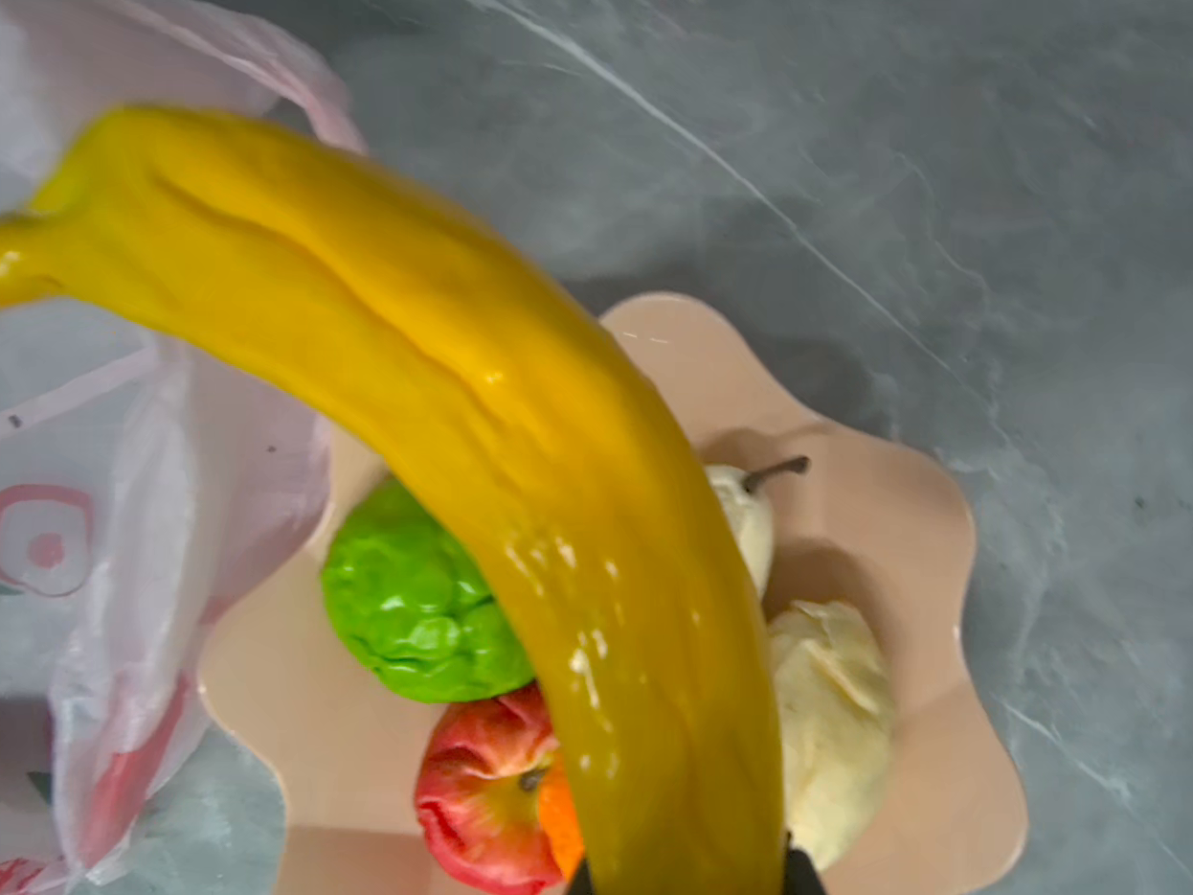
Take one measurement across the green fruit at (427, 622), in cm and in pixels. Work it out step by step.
Actual span ≈ 6.3 cm
Endpoints: (342, 525), (491, 696)
Apparent span = √((491 - 342)² + (696 - 525)²) = 227 px
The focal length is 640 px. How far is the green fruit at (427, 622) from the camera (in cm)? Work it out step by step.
Depth = focal length · actual span / apparent span = 640 · 6.3 / 227 = 17.8 cm
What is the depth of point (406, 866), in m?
0.233
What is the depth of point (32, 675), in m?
0.273
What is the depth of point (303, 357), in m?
0.065
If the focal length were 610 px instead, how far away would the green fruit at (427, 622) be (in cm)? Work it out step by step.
Depth = focal length · actual span / apparent span = 610 · 6.3 / 227 = 16.9 cm
